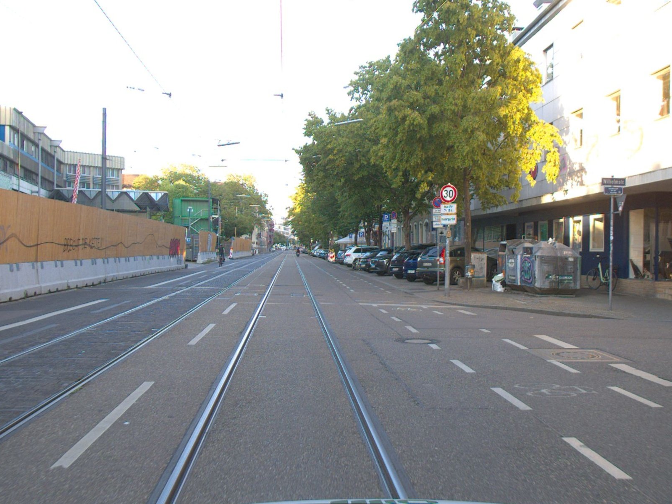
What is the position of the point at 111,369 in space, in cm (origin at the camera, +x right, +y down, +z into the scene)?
(-284, 142, 867)

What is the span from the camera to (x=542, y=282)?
2100 centimetres

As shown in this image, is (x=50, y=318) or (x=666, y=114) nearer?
(x=50, y=318)

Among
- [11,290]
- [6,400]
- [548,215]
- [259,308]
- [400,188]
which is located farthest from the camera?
[400,188]

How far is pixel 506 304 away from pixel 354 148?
18.0m

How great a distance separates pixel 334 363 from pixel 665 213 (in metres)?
20.5

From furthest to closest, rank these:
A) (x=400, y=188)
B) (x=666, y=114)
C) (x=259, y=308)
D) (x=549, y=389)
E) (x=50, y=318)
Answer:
(x=400, y=188) → (x=666, y=114) → (x=259, y=308) → (x=50, y=318) → (x=549, y=389)

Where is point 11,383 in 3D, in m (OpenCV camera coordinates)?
(-3.63, 1.40, 7.66)

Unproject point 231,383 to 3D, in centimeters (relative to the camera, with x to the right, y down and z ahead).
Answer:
(-122, 145, 790)

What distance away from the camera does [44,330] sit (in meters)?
12.5

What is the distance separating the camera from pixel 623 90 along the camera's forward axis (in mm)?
22838

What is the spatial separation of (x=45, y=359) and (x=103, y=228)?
2079cm

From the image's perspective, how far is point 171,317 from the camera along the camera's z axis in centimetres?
1491

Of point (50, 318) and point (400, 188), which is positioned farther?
point (400, 188)

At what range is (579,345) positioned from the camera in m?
10.9

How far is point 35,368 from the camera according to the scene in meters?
8.61

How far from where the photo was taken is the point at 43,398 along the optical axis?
689cm

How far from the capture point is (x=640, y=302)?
61.7 ft

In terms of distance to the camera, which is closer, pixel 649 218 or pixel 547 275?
pixel 547 275

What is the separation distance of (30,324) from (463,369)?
9.12m

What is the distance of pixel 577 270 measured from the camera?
828 inches

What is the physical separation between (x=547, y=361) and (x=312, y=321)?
608 cm

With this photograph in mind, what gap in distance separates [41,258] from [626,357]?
18.6m
